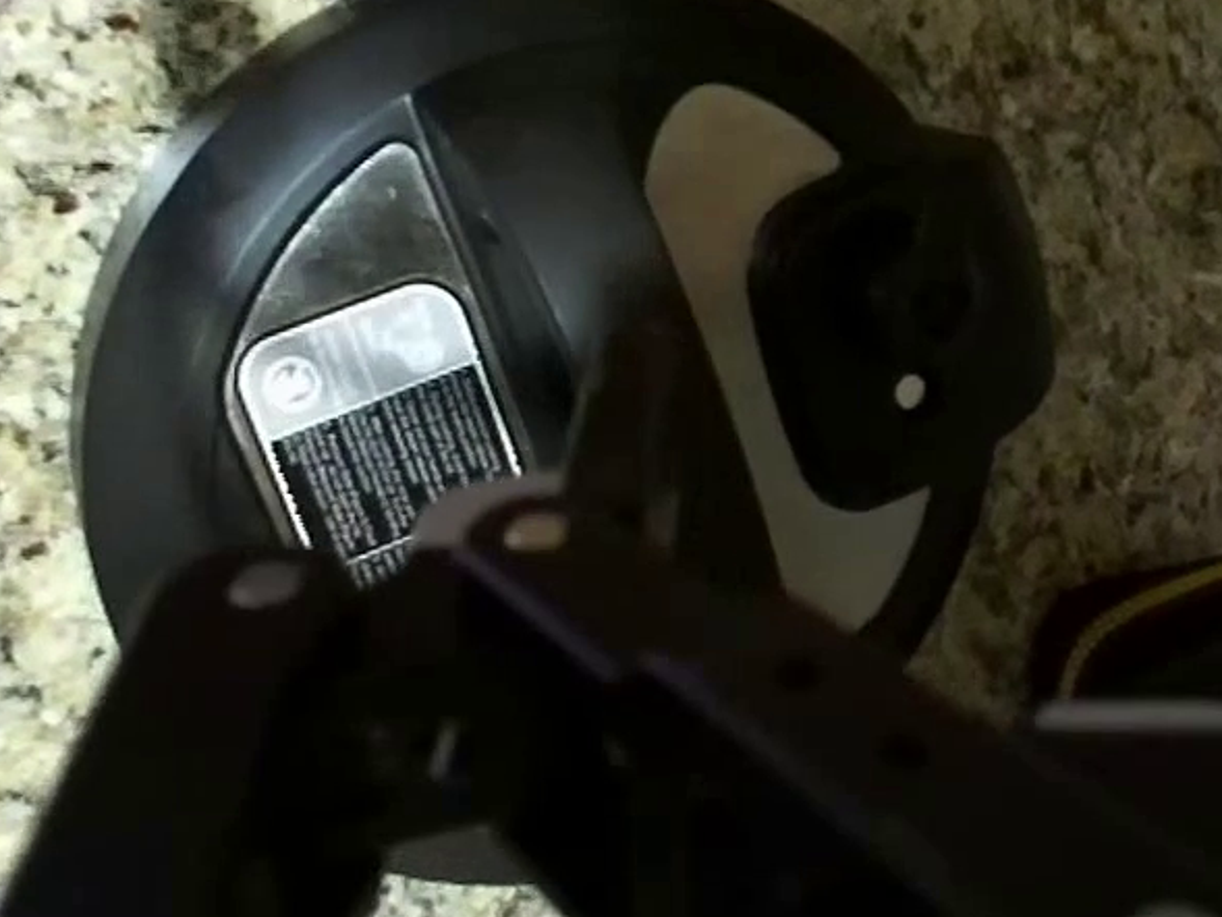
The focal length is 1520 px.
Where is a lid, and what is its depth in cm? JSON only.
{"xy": [575, 173], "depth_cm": 30.4}
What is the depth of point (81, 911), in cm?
7.9
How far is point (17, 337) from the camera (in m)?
0.322
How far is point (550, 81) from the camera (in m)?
0.309
